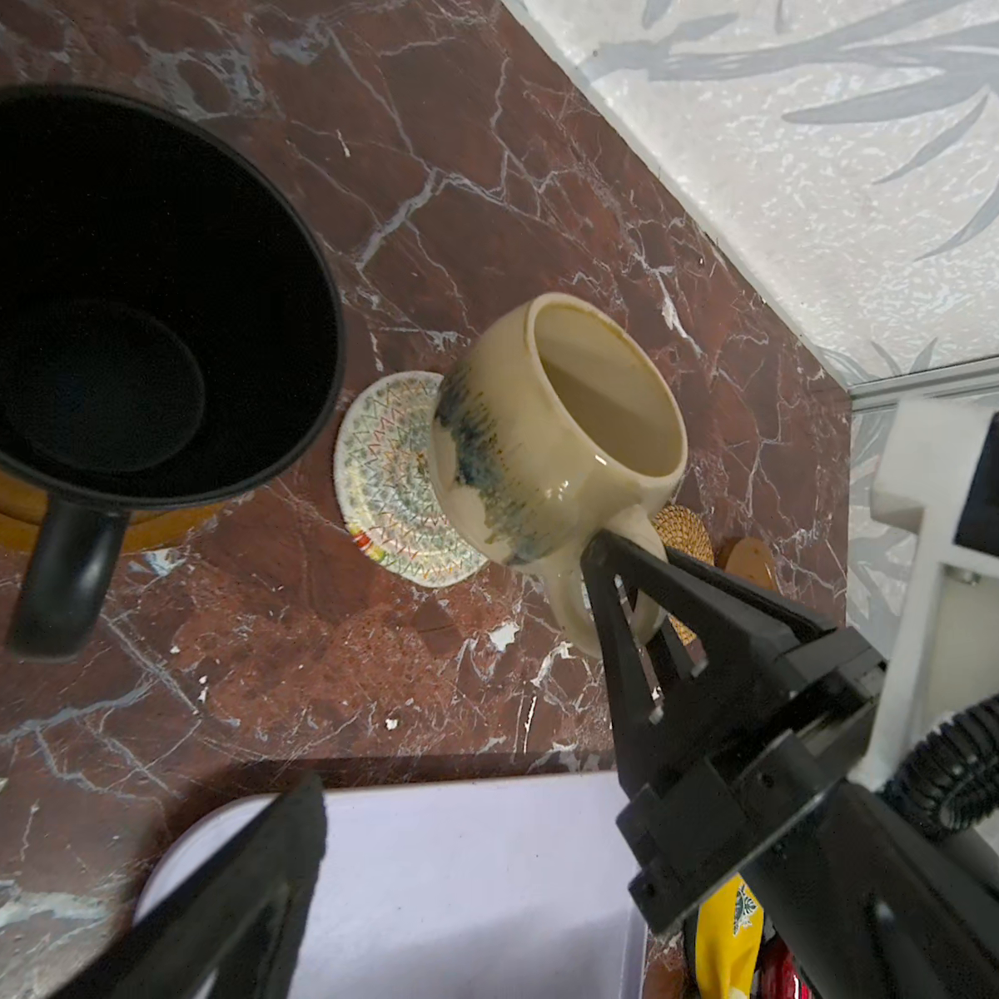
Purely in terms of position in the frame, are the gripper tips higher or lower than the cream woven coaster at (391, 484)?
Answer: lower
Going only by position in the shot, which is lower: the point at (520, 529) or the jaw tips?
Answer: the jaw tips
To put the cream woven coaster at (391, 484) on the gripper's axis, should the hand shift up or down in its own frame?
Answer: down
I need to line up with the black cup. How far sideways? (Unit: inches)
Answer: left 6.5
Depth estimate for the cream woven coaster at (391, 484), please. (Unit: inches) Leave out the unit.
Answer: 11.0
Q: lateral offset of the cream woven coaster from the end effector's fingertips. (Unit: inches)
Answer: left 3.5
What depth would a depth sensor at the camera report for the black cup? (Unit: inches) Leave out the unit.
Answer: 7.6
